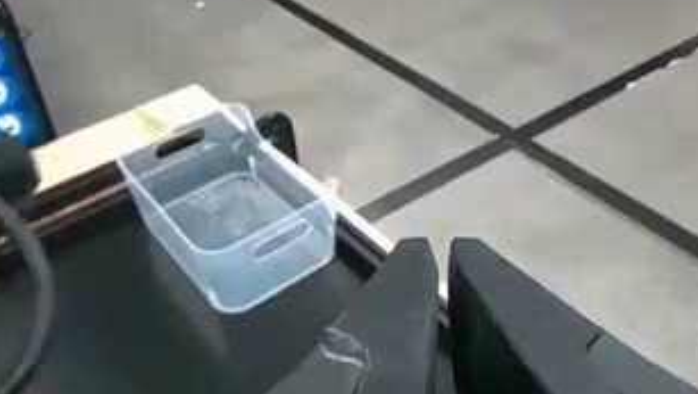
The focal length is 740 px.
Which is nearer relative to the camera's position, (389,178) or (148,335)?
(148,335)

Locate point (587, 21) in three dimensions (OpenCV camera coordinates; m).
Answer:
(0.940, -0.690, 2.832)

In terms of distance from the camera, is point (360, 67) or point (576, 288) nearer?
point (576, 288)

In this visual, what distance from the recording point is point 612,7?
2.903 m

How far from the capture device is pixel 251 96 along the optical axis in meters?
2.576

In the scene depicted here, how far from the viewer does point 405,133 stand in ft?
7.624

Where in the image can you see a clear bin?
[228,210]

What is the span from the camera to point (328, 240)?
67.2 cm

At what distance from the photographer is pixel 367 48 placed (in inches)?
109.71

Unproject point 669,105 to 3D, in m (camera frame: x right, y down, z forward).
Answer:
(1.040, -0.295, 2.333)

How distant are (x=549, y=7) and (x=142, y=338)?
8.748ft

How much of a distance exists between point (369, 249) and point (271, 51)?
2260mm

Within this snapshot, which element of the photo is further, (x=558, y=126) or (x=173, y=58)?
(x=173, y=58)

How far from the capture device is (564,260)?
1833 millimetres

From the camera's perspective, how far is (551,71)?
2559 mm

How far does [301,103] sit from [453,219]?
78.4cm

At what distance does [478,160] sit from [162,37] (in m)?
1.504

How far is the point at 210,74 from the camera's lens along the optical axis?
107.64 inches
